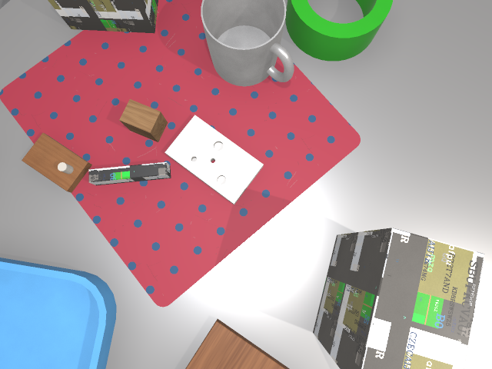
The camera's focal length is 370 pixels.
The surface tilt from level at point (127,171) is 0°.
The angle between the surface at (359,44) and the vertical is 0°.
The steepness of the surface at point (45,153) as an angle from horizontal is 0°.
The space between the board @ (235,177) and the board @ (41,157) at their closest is 3 inches.
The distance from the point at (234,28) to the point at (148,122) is 6 inches.
